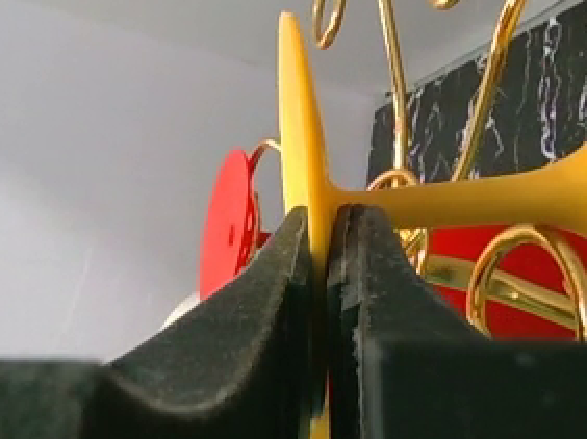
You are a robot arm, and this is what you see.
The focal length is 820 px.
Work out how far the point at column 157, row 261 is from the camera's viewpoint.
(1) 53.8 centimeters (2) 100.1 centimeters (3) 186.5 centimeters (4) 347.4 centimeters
2
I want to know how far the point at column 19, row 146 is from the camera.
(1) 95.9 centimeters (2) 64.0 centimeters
1
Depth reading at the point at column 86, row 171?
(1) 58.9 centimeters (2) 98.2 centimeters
2
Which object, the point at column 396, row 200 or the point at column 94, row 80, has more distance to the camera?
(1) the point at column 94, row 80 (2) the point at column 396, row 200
1
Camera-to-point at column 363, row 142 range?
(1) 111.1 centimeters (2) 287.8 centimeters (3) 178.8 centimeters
1
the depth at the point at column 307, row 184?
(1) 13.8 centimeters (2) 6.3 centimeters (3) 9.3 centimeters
1
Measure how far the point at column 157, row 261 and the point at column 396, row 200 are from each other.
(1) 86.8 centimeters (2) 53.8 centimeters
1
